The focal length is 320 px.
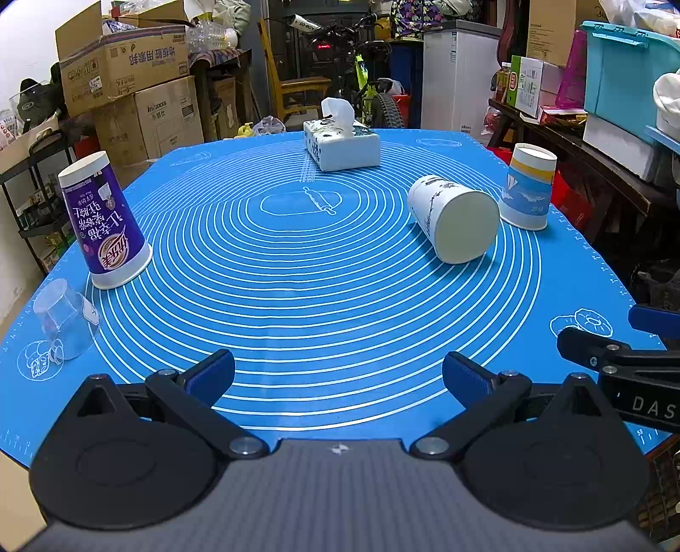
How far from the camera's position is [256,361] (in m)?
0.199

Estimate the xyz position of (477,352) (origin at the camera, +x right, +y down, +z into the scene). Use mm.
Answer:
(92, 50, 197)

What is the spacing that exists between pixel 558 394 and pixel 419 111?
2237 millimetres

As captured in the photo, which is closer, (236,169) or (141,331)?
(141,331)

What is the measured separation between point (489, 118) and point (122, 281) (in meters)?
1.455

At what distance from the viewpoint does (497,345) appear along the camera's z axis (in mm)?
199

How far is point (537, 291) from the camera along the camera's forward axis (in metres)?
0.237

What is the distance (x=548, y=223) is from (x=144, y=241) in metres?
0.462

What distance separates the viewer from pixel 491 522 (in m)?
0.036

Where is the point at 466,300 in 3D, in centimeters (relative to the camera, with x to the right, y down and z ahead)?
(9.7, 1.8, 23.4)

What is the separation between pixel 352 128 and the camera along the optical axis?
1.345ft

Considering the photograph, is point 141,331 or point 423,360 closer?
point 423,360

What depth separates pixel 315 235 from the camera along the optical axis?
310 millimetres

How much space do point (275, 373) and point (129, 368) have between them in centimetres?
11.5

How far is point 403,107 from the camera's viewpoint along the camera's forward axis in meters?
1.942

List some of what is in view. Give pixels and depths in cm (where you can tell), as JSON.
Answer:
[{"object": "clear plastic cup", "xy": [66, 319]}, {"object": "blue-and-yellow cup", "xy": [528, 192], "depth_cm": 29.1}, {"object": "purple cup", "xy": [103, 221], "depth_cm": 22.8}, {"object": "tissue box", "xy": [342, 142], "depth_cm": 41.0}, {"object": "blue mat", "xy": [298, 297], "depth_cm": 24.5}, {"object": "white paper cup", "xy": [453, 218], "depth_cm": 24.0}]

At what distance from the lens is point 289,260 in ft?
0.926

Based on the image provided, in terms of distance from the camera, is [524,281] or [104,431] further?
[524,281]
